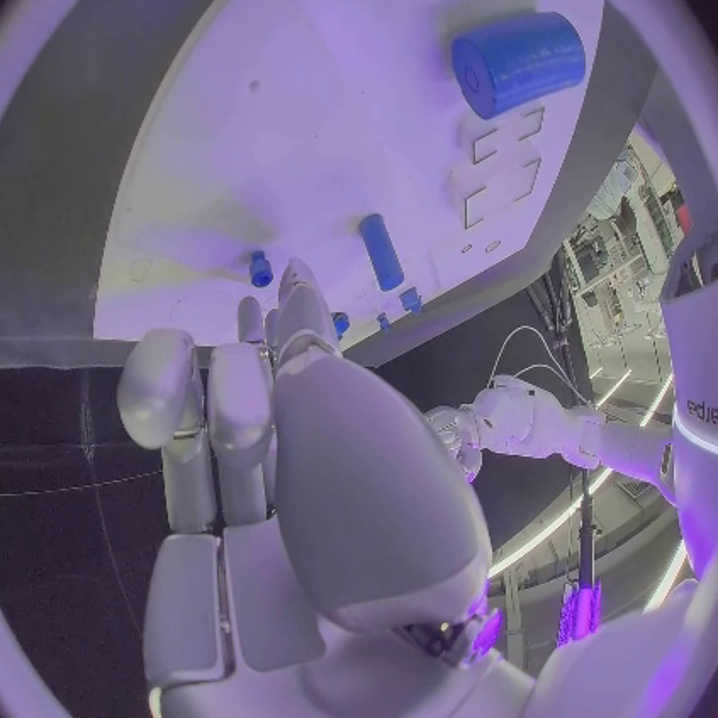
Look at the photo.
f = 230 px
> Estimate depth: the small blue peg seen at [262, 269]. Measure in mm. Number only.
121
> Please give distance of pixel [153, 202] from the small blue peg seen at [262, 269]. Measure in mm. Number only.
67
> Can you tell how far pixel [299, 157] is from the camera? Measure in mm. Number only.
92
